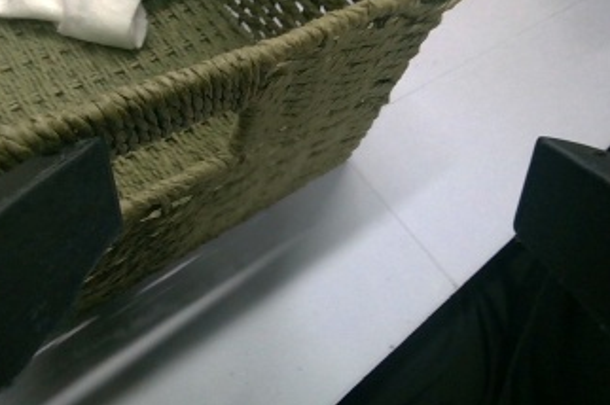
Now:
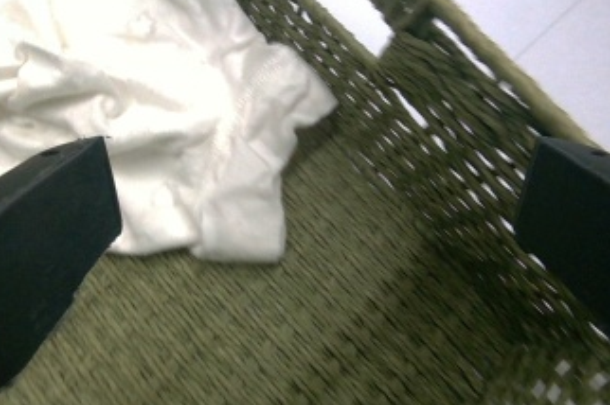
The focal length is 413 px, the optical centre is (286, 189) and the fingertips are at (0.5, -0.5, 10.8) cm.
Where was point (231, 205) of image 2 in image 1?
out of view
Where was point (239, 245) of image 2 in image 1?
[97, 15]
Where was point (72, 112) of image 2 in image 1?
out of view
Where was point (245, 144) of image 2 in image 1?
out of view
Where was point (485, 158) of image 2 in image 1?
out of view
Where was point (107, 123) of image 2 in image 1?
out of view
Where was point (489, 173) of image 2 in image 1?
out of view
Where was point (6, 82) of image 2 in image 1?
out of view
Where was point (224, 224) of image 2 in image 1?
out of view
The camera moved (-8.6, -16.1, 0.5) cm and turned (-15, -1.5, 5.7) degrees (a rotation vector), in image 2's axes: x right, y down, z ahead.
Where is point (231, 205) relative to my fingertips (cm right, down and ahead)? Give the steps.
Same point in image 1: out of view, so can't triangulate
Estimated depth ≈ 18.1 cm
Right of the camera = (x − centre x) × depth ÷ focal length = (231 − 286) × 18.1 ÷ 413 = -2.4 cm
Down from the camera = (y − centre y) × depth ÷ focal length = (205 − 189) × 18.1 ÷ 413 = 0.7 cm
Offset = (right, down, depth) − fingertips = (-2.4, 0.7, 18.1) − (0.5, -0.5, 10.8) = (-2.9, 1.2, 7.3) cm
Is that point where the fingertips would close? no
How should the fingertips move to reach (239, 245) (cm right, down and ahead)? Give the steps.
Same point in image 1: (97, 15)
Lens distortion: small
Corrected for the turn = (97, 15) rotated by (15, 1.5, -5.7) degrees = (57, -104)
Disparity in y = -104 − 245 = -349 px
Pixels from centre = -104 − 189 = -293 px
Depth = (focal length × move down − pixels from centre × move ahead) ÷ disparity = (413 × (-16.1) − (-293) × 0.5) ÷ (-349) = (-6649.3 − (-146.5)) ÷ (-349) = -6502.8 ÷ (-349) = 18.6 cm
Right of the camera = (x − centre x) × depth ÷ focal length = (239 − 286) × 18.6 ÷ 413 = -2.1 cm
Down from the camera = (y − centre y) × depth ÷ focal length = (245 − 189) × 18.6 ÷ 413 = 2.5 cm
Offset = (right, down, depth) − fingertips = (-2.1, 2.5, 18.6) − (0.5, -0.5, 10.8) = (-2.6, 3.0, 7.8) cm
Is that point where the fingertips would close? no
